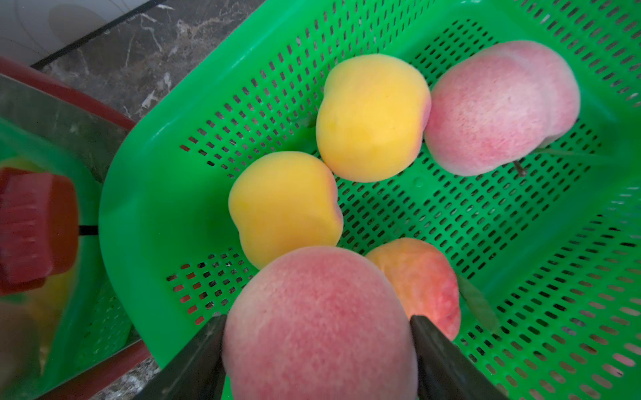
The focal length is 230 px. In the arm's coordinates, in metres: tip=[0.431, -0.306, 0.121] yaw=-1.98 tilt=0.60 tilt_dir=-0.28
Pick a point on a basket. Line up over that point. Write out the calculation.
Basket: pixel (539, 236)
Where the gripper would land: (318, 325)
Offset right in the image ≈ 0.175 m
Offset up in the image ≈ 0.030 m
Image right, in the arm's axes = (cos(yaw), sin(yaw)) = (cos(-1.98), sin(-1.98)) = (-0.398, -0.917)
Image up, in the arm's axes = (-sin(yaw), cos(yaw)) = (0.917, -0.398)
Move = offset right × image right + offset up × image up = 0.175 × (-0.398, -0.917) + 0.030 × (0.917, -0.398) = (-0.042, -0.172) m
Target = tip + move = (0.431, -0.306) + (-0.042, -0.172) = (0.389, -0.478) m
Distance to move = √((-0.042)² + (-0.172)²) = 0.177 m
Already lined up (within 0.02 m)? 0.177 ≥ 0.02, so no
